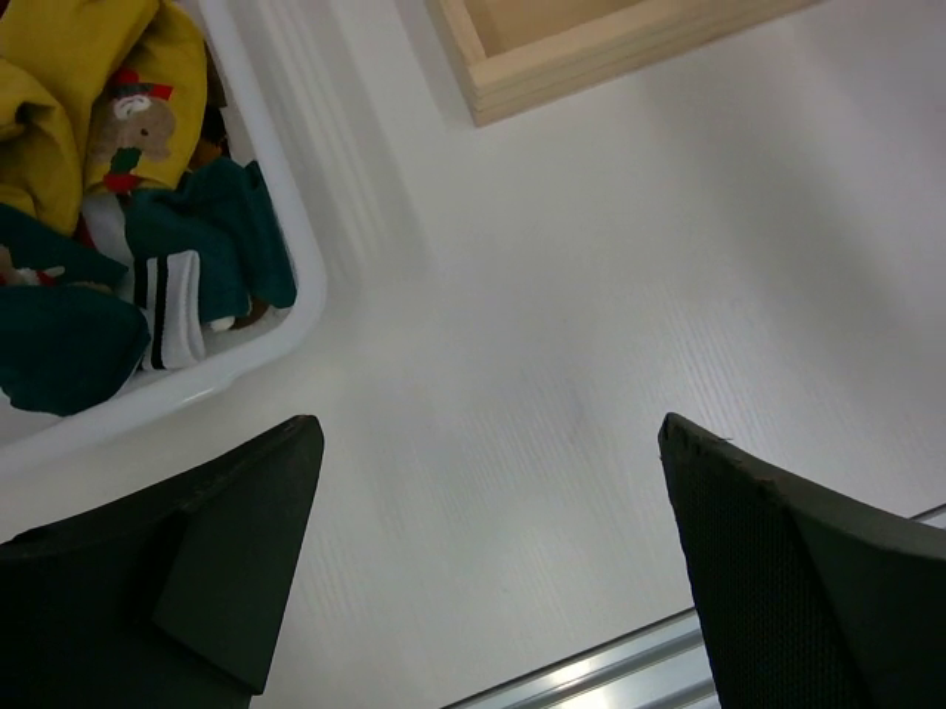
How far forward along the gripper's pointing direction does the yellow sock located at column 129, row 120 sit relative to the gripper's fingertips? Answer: 9.0 in
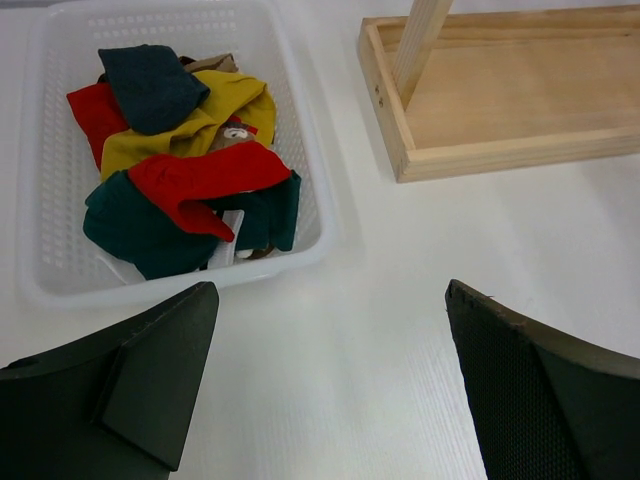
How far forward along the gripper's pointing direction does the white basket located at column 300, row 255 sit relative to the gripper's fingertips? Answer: 5.0 in
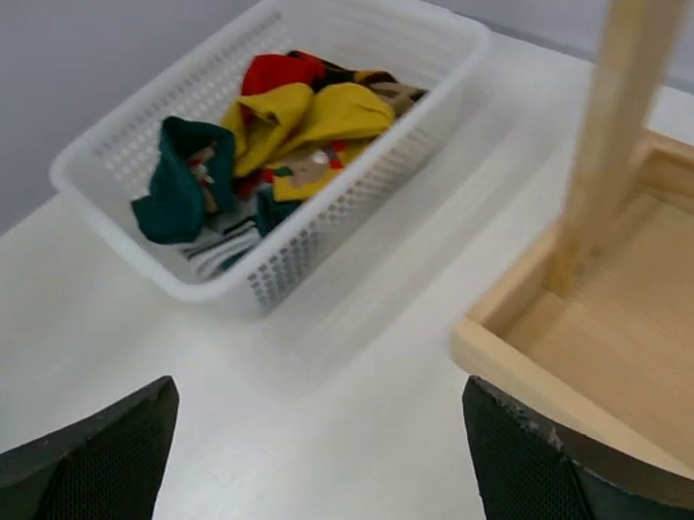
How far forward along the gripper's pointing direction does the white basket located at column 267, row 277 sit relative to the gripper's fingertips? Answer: 8.1 in
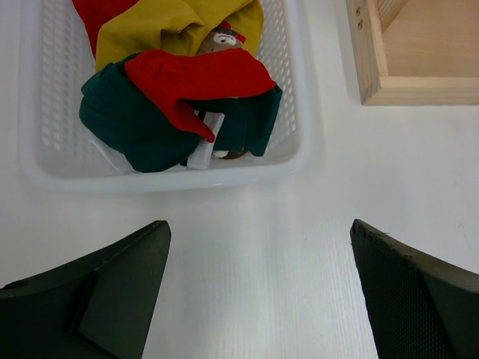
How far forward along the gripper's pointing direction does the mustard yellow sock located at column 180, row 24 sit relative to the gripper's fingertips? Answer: 9.5 in
